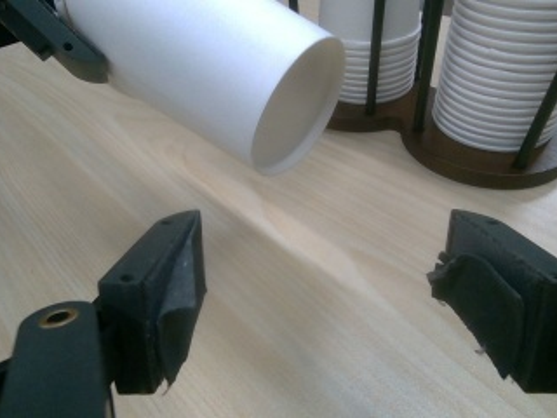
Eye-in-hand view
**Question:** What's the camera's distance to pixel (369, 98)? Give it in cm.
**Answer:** 25.5 centimeters

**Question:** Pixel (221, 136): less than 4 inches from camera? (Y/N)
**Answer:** N

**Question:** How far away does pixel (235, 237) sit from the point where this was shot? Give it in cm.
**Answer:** 20.9 centimeters

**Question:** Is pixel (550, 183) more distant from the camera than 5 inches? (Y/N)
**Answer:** Y

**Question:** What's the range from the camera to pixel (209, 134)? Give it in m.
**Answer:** 0.133 meters

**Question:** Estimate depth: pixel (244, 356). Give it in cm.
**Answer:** 16.1 centimeters

